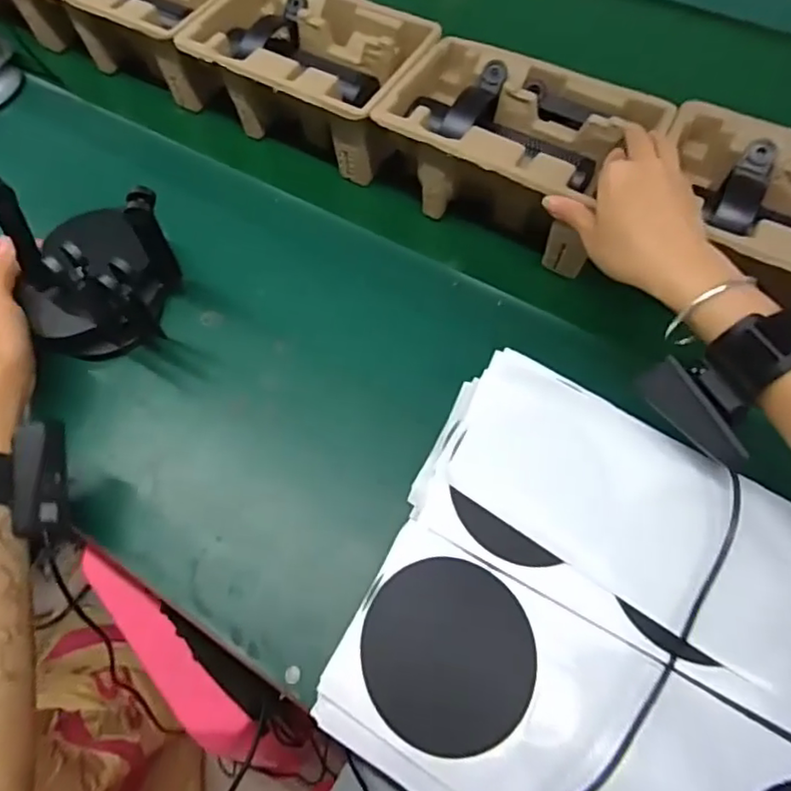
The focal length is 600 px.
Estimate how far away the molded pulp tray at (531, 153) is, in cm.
54.9
